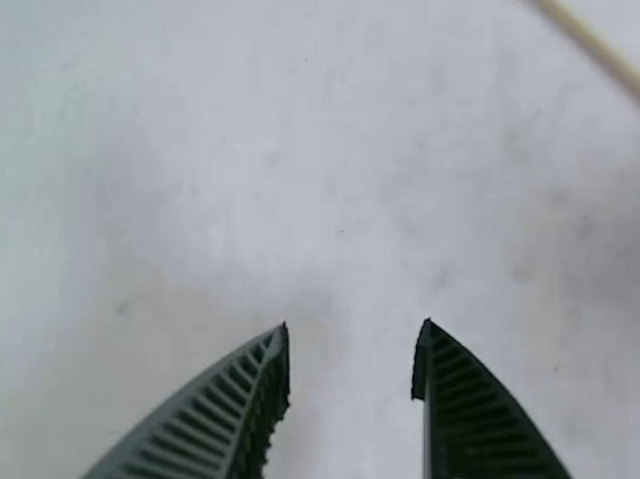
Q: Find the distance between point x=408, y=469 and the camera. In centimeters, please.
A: Approximately 15.9 centimeters
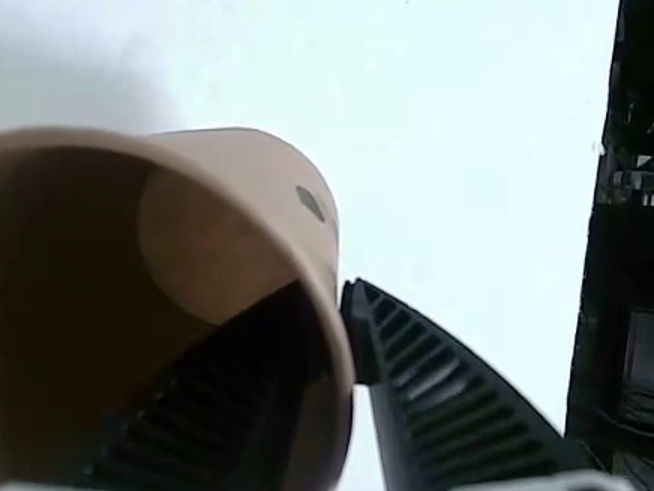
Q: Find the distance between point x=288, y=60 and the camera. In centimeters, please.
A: Approximately 22.2 centimeters
